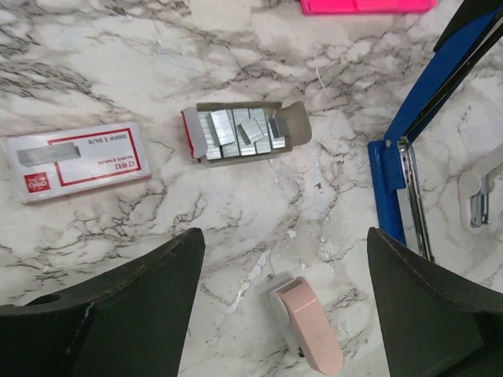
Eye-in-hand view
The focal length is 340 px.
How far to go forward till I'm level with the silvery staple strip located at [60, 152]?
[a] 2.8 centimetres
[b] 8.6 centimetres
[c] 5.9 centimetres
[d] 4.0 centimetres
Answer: c
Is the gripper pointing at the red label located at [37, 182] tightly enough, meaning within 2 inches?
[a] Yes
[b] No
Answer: b
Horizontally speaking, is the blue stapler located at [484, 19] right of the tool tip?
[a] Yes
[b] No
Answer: a
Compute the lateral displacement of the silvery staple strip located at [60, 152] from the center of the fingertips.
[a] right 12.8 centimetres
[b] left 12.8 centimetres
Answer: b
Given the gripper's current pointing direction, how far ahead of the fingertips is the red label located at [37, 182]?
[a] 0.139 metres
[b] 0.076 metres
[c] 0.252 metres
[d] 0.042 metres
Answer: d
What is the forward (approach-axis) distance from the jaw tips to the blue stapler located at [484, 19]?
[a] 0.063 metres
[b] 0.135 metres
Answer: b
